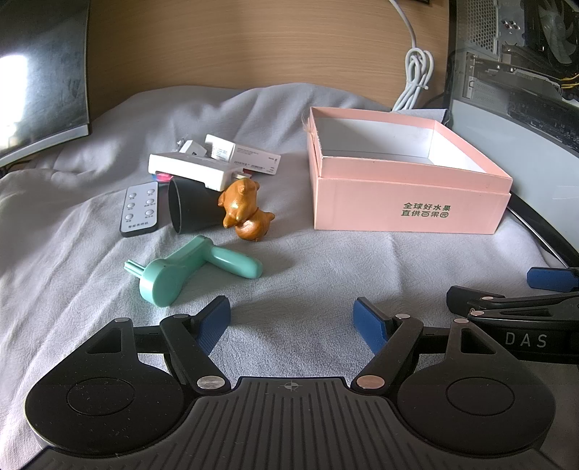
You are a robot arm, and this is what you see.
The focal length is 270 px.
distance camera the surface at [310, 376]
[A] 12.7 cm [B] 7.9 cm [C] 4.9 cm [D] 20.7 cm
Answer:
A
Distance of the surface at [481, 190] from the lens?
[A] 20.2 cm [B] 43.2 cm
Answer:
A
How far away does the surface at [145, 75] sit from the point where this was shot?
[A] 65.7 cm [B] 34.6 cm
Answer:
B
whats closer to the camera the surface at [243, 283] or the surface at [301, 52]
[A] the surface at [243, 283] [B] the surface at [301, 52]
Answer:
A
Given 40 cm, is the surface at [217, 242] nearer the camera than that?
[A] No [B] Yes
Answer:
B
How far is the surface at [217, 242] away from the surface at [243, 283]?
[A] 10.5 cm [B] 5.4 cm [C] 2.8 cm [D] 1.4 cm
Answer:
B
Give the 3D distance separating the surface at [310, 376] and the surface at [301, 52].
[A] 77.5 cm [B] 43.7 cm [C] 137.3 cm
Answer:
B
